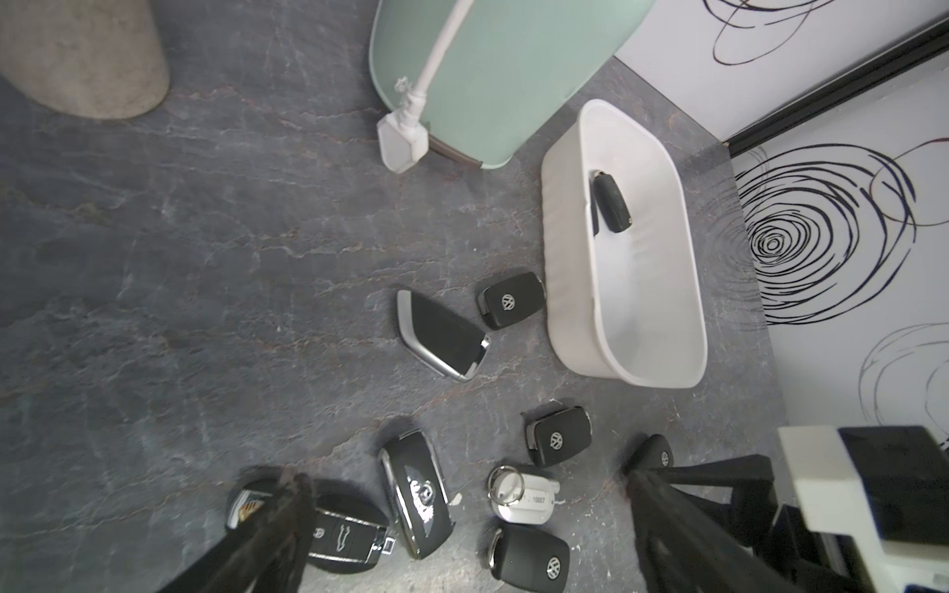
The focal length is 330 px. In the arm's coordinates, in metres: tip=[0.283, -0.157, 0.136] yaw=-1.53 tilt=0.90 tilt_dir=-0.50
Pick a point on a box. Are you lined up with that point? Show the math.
Box: pixel (564, 216)
Where the gripper would land if lowered vertically: (353, 441)
Offset right in the picture ≈ 0.157 m
Offset up in the picture ≈ 0.167 m
Picture right, in the arm's axes = (cos(yaw), sin(yaw)) = (cos(-1.53), sin(-1.53)) = (0.041, -0.999)
Picture up, in the arm's axes = (-sin(yaw), cos(yaw)) = (0.999, 0.041)
Move = offset right × picture right + offset up × picture up = 0.157 × (0.041, -0.999) + 0.167 × (0.999, 0.041) = (0.173, -0.150) m
Target = tip + move = (0.283, -0.157) + (0.173, -0.150) = (0.456, -0.307) m
Distance to move = √(0.173² + (-0.150)²) = 0.229 m
Lined up (within 0.02 m)? 0.229 ≥ 0.02, so no
